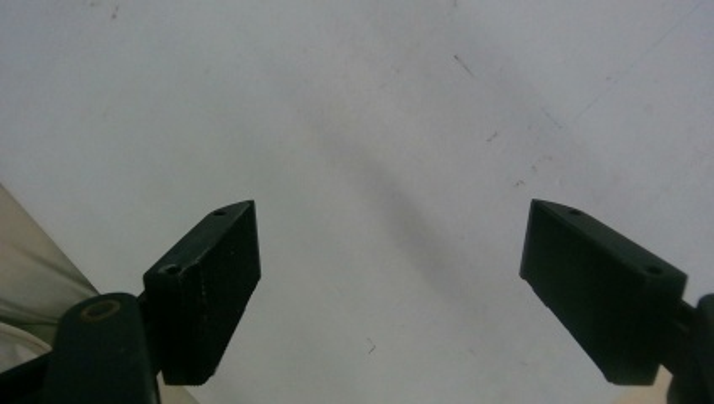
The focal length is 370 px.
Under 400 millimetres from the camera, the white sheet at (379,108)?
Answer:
Yes.
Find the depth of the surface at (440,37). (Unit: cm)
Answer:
Approx. 18.7 centimetres.
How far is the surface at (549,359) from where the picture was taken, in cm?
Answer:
Approx. 18.8 centimetres.
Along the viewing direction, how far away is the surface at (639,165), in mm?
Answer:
Approx. 179 millimetres.
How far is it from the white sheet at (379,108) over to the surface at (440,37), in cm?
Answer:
Approx. 4.7 centimetres.
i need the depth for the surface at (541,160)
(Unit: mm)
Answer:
Approx. 184 millimetres.
